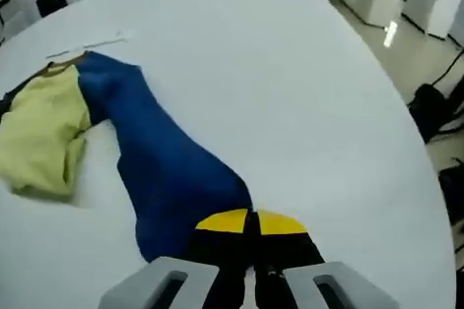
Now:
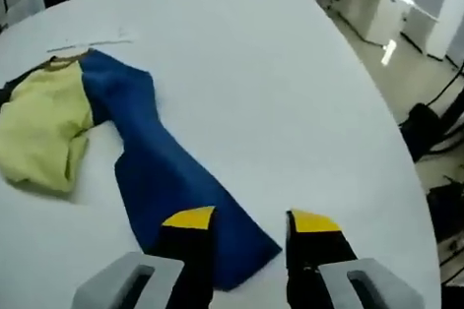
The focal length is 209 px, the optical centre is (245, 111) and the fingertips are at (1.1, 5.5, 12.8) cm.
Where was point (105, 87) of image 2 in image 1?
[102, 87]
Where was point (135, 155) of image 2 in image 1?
[135, 152]
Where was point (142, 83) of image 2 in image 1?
[138, 79]
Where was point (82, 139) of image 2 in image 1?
[79, 140]
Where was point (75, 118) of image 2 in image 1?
[72, 120]
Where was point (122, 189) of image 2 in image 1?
[128, 188]
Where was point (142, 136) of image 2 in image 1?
[140, 132]
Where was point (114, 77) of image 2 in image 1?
[111, 76]
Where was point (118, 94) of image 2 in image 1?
[116, 93]
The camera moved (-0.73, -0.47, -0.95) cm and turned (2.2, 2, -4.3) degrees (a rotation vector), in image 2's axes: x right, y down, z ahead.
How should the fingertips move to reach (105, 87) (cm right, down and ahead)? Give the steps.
Match in image 1: (102, 87)
Lens distortion: too large to triangulate
Depth by eye ≈ 21.9 cm
Right of the camera ≈ -17.6 cm
Down from the camera ≈ -3.1 cm
From the fingertips = (right, down, depth) − fingertips = (-17.6, -3.1, 21.9) − (1.1, 5.5, 12.8) = (-18.7, -8.6, 9.1) cm
If I closed now, would that point be between the fingertips? no
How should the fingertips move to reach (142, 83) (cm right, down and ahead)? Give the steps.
Match in image 1: (138, 79)
Lens distortion: too large to triangulate
Depth by eye ≈ 23.8 cm
Right of the camera ≈ -13.0 cm
Down from the camera ≈ -3.6 cm
From the fingertips = (right, down, depth) − fingertips = (-13.0, -3.6, 23.8) − (1.1, 5.5, 12.8) = (-14.1, -9.1, 11.0) cm
If I closed now, would that point be between the fingertips? no
